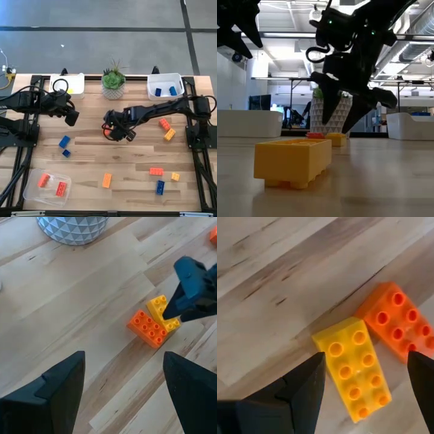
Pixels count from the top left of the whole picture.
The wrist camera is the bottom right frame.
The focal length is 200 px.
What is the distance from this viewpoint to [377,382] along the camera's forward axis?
130mm

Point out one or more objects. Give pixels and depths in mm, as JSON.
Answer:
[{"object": "yellow brick", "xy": [356, 367], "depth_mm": 124}, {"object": "red-orange brick", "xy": [401, 321], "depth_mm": 127}]

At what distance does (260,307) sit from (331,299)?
0.148ft

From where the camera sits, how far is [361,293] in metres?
0.138

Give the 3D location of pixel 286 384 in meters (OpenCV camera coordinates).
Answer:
(-0.013, 0.021, 0.070)

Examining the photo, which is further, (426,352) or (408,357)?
(426,352)

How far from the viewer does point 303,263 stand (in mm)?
126

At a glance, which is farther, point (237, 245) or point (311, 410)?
point (237, 245)

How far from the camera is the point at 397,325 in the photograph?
0.419ft

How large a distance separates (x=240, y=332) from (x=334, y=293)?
63 millimetres

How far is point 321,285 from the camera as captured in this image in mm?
131

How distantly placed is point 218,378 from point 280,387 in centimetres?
7.5

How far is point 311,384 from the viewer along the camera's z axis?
78 mm

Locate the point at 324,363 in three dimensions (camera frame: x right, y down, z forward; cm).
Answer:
(0.0, 1.9, 9.8)

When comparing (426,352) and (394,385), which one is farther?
(394,385)

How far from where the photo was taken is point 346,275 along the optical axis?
13.4 centimetres

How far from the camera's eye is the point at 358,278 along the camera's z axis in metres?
0.136

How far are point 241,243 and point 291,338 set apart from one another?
2.47 inches
